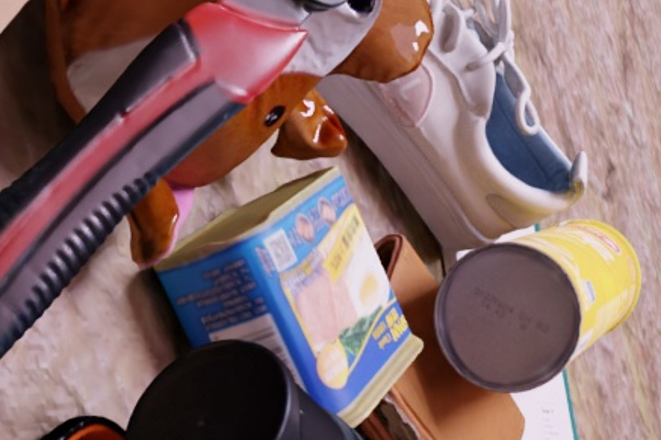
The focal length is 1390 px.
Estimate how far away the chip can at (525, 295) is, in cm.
72.1
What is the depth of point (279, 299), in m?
0.513
